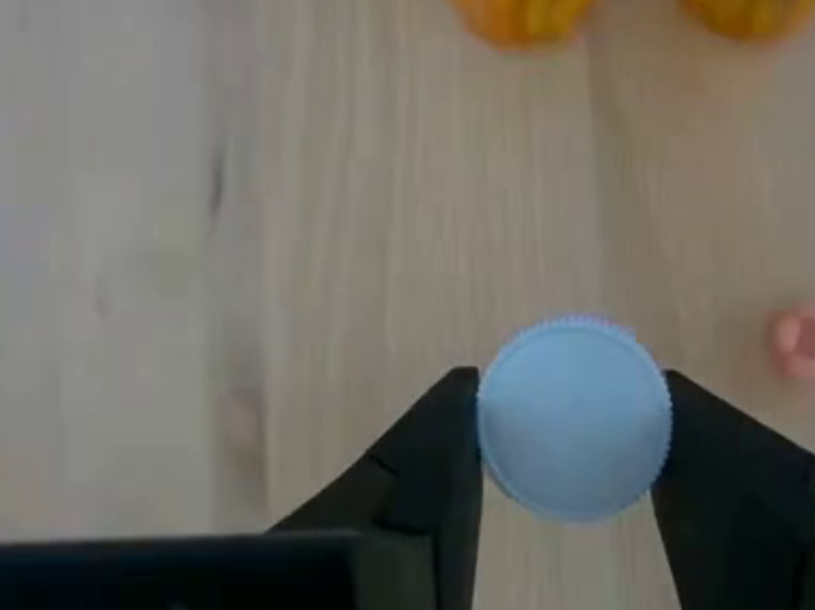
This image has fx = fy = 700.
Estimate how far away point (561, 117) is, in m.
0.181
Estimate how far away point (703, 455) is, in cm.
8.0
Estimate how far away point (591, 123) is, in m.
0.181
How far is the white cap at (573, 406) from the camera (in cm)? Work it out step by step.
Physical span ~ 2.7 cm
Endpoints: (569, 317), (579, 519)
Apparent span = sqrt((579 - 569)**2 + (519 - 317)**2) = 202 px
Distance from the camera = focal length * physical span / apparent span = 700 * 2.7 / 202 = 9.4 cm
